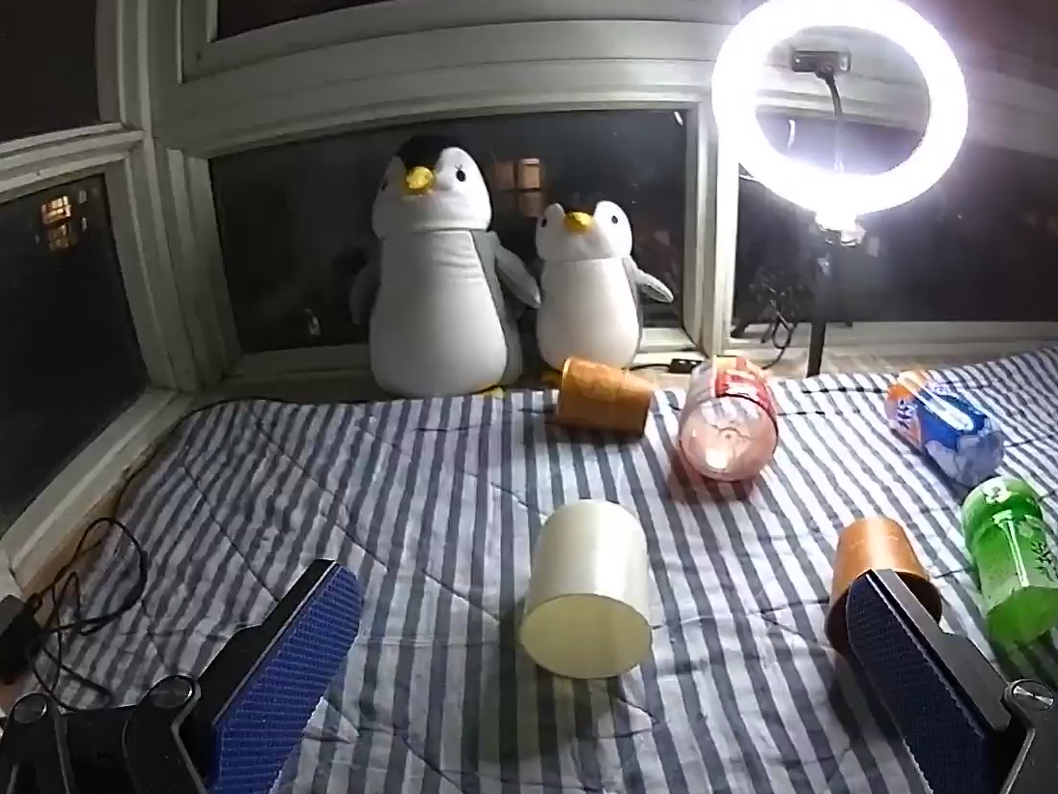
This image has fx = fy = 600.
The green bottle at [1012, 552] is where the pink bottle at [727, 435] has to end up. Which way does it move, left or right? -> right
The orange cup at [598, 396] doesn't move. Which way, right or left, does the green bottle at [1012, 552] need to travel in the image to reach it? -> left
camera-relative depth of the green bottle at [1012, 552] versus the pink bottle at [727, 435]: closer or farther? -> closer
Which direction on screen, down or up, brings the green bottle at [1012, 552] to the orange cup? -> up
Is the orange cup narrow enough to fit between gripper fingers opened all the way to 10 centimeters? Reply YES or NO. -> YES
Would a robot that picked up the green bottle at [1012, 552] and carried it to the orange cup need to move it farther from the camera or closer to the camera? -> farther
